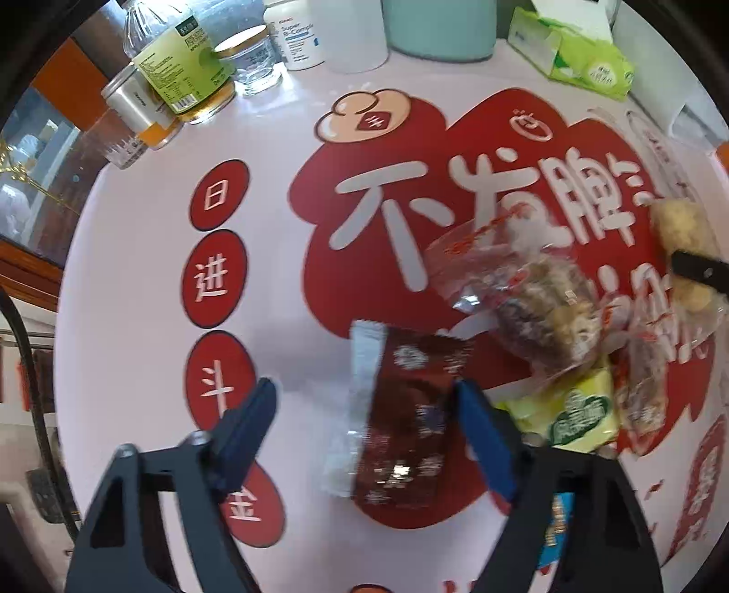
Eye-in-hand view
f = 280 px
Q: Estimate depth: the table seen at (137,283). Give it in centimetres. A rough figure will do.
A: 16
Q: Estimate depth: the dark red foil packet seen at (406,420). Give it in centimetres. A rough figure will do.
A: 11
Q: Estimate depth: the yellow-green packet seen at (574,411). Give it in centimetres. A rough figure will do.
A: 9
